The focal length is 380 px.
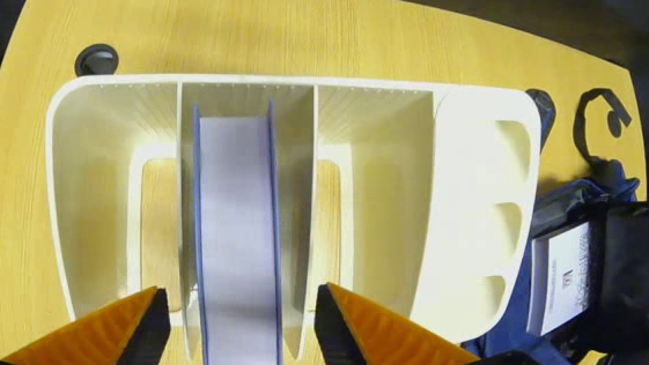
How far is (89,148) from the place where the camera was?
0.227 meters

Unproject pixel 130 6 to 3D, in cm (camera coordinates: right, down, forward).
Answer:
(-23.2, -24.5, 35.5)

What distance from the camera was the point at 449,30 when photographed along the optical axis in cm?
45.6

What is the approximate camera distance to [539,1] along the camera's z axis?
0.389 metres

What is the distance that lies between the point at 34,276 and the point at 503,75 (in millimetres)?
670

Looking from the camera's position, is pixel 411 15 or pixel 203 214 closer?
pixel 203 214

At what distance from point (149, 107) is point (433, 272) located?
241 mm

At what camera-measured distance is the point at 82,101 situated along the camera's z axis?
18.7 cm

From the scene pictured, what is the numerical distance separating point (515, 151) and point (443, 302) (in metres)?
0.137

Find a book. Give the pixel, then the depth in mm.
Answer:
(236, 265), 142 mm

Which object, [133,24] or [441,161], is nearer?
[441,161]

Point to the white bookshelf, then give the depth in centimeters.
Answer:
(105, 184), 26.9 centimeters

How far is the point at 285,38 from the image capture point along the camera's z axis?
1.316 ft

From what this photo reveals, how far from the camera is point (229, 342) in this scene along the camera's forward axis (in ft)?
0.452

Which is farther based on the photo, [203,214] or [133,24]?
[133,24]

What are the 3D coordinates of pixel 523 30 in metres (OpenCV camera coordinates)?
(0.345, -0.264, 0.495)

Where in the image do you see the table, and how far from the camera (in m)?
[24,208], 0.301 m

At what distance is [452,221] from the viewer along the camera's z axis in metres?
0.247

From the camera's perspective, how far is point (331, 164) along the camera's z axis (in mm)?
391

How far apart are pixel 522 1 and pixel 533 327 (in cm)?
50.7
